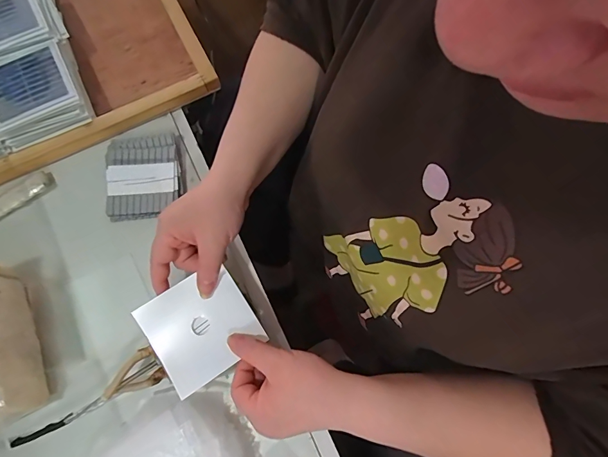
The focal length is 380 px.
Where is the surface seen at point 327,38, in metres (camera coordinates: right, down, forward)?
(0.020, -0.165, 0.333)

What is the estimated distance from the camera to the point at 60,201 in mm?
466

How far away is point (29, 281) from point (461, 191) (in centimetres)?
46.1

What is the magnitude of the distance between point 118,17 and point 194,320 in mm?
441

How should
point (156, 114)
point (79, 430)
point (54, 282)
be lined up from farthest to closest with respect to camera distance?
point (156, 114)
point (54, 282)
point (79, 430)

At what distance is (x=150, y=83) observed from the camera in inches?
19.57

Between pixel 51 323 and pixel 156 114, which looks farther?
pixel 156 114

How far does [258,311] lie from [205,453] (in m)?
0.14

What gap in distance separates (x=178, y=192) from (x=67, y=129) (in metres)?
0.16

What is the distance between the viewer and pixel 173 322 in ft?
1.21

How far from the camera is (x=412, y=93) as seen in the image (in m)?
0.25

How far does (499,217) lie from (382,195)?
0.274 feet

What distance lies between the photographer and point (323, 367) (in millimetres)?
329

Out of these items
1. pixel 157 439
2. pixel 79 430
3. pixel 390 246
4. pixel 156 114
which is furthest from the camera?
pixel 156 114

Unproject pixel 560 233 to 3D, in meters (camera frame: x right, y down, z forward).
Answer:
(0.143, 0.003, 0.212)

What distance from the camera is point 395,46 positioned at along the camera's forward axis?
0.822 feet

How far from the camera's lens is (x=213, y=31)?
3.109ft

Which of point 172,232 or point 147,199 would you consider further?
point 147,199

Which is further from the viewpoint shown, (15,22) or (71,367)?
(15,22)

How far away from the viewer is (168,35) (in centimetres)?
51.5

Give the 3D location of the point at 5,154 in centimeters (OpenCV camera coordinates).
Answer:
(-35.6, -8.8, 45.4)

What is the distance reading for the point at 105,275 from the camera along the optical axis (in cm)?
43.7

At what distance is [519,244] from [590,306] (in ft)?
0.15
